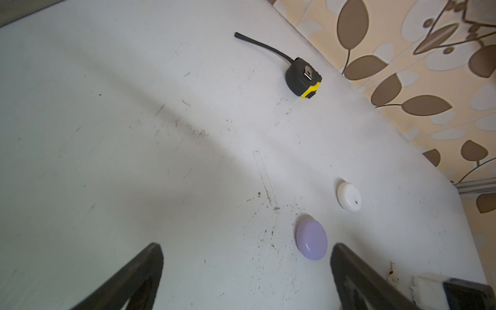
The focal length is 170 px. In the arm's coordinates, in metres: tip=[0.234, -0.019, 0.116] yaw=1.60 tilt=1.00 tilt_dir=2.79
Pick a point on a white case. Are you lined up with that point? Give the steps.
White case: at (349, 196)
Where the gripper would land if lowered straight down: (195, 246)
Offset right in the picture ≈ 0.255 m
Offset up in the picture ≈ 0.070 m
Picture right, in the arm's axes = (cos(yaw), sin(yaw)) = (cos(1.60), sin(1.60)) = (-0.029, 1.000)
Picture up, in the arm's axes = (-sin(yaw), cos(yaw)) = (-1.000, -0.029)
Move = offset right × picture right + offset up × picture up = 0.255 × (-0.029, 1.000) + 0.070 × (-1.000, -0.029) = (-0.077, 0.253) m
New position = tip + move = (0.234, -0.019) + (-0.077, 0.253) = (0.157, 0.234) m
Distance to move = √((-0.077)² + 0.253²) = 0.264 m
Lined up (within 0.02 m)? 0.264 ≥ 0.02, so no
